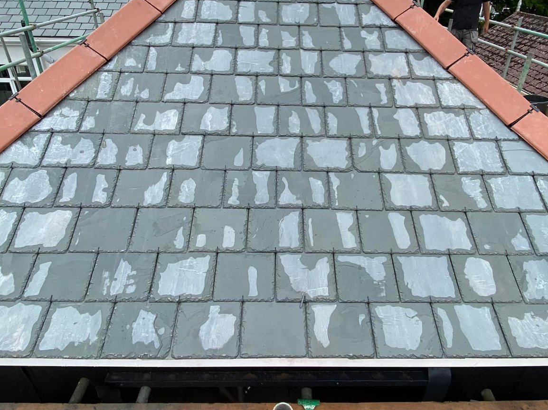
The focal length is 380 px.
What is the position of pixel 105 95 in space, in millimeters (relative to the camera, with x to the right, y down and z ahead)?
(-1231, -814, 2722)

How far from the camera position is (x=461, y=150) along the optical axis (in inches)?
103

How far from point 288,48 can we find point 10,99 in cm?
196

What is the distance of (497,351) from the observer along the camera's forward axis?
2113mm

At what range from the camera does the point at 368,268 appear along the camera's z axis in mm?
2284

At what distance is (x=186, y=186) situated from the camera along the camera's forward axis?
2487 millimetres

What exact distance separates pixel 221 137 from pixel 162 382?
1.67 metres

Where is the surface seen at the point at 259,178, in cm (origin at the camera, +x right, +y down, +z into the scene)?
(-9, -19, 251)

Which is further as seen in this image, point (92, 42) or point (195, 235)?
point (92, 42)

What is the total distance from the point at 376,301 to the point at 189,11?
2.58 meters

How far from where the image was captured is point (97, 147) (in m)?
2.57

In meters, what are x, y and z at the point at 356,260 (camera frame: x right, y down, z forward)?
(0.49, 0.31, 2.30)

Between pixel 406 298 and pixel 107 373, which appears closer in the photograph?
pixel 406 298

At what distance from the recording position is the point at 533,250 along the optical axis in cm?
237

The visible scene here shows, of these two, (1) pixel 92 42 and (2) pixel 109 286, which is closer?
(2) pixel 109 286

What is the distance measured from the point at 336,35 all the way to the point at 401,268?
1.86m

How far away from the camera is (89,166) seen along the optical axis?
8.31 ft

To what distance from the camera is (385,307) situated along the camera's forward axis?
2192 millimetres

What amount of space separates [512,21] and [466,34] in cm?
1636

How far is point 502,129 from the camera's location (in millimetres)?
2693

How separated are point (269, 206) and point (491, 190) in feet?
4.88
